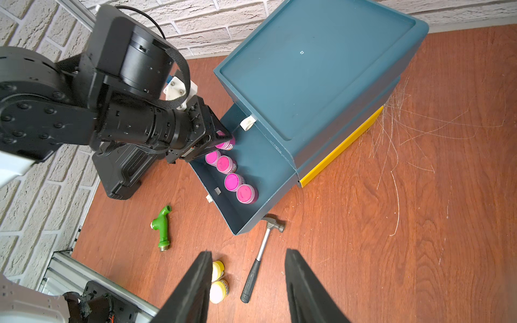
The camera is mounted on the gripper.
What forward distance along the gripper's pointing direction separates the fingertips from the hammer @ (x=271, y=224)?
22.6 cm
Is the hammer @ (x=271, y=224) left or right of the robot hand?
Right
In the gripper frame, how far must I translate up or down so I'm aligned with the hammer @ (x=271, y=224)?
20.4 cm down
